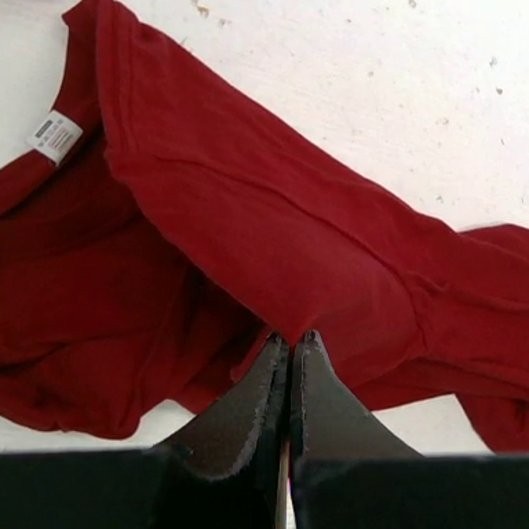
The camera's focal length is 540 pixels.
The direction from the small white label to the dark red cotton t-shirt at [87, 291] in the image: down or up?
Answer: down
Can you confirm whether the small white label is wider than 0.04 m?
Answer: no
